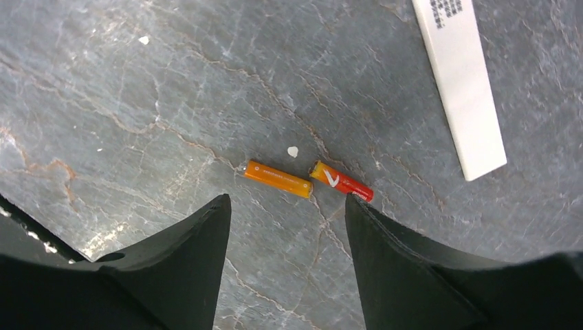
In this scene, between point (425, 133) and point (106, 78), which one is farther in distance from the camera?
point (425, 133)

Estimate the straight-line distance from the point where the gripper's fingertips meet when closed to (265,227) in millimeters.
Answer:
55

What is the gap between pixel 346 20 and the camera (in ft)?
0.51

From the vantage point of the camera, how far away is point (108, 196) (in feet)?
0.58

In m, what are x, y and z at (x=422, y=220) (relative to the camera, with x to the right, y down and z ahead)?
(0.093, 0.039, 0.209)

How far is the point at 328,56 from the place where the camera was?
16.2cm

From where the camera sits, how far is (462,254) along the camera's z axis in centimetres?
7.4

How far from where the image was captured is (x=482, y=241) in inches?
8.76

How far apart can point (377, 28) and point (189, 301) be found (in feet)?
0.51

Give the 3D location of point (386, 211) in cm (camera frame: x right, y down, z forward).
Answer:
(6.6, 3.1, 20.3)

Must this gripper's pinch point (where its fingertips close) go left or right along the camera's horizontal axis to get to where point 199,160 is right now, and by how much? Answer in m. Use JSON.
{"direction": "left", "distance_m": 0.052}

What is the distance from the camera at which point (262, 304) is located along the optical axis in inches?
8.72

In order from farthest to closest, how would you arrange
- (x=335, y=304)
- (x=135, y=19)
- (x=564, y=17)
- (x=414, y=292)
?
(x=335, y=304) → (x=564, y=17) → (x=135, y=19) → (x=414, y=292)

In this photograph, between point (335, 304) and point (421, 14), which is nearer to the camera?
point (421, 14)

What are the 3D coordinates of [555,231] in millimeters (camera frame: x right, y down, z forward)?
(204, 51, 226)

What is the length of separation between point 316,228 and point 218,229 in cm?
9.5

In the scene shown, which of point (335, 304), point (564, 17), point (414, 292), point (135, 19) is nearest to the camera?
point (414, 292)

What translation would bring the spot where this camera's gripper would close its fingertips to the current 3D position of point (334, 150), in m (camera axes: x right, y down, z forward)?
(0.029, -0.027, 0.033)

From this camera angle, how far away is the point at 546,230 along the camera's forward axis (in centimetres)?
22.5

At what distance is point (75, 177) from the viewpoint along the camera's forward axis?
0.17 meters

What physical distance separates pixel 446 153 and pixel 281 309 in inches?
6.40

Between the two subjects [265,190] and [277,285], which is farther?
[277,285]

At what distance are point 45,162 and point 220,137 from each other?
100mm

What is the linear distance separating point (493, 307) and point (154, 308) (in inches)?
2.61

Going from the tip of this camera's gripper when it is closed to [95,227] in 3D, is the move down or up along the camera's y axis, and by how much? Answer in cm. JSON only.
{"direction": "down", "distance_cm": 2.1}

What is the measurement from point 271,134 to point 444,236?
0.486 feet

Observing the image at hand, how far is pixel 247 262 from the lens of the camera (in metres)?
0.21
